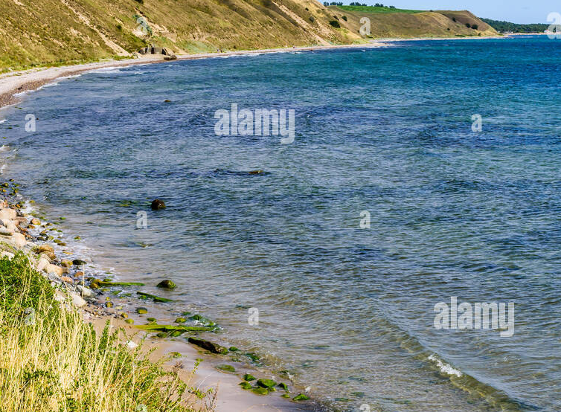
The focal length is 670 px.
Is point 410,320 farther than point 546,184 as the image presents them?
No

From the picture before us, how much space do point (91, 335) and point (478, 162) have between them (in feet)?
81.1

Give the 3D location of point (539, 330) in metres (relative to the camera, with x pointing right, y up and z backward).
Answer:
(5.47, -2.62, -14.61)

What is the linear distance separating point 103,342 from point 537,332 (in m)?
9.03

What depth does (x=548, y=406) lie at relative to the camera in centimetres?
1175

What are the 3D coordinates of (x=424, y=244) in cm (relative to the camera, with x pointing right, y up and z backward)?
(423, -111, -1998)

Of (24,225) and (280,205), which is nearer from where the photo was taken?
(24,225)

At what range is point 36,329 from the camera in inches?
387

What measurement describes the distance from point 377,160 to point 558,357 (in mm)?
19467

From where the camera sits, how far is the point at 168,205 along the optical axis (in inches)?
954

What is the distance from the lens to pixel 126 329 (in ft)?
45.3

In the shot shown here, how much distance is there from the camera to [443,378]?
12.7 m

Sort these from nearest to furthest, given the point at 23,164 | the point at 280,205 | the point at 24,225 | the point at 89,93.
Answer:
the point at 24,225
the point at 280,205
the point at 23,164
the point at 89,93

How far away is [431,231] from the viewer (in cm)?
2111

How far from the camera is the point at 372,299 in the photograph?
1620 centimetres

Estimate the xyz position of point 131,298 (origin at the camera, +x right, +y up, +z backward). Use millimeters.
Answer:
(-3555, -2195, -15969)

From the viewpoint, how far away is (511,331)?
14.6 meters

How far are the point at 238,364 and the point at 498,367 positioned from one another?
4946 millimetres

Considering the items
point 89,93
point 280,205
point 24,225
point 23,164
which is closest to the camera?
point 24,225

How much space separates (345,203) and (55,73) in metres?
56.0

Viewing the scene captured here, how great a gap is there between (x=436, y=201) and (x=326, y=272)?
8.32 metres

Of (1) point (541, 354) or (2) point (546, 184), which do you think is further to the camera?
(2) point (546, 184)

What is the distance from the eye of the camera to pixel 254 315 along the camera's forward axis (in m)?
15.3
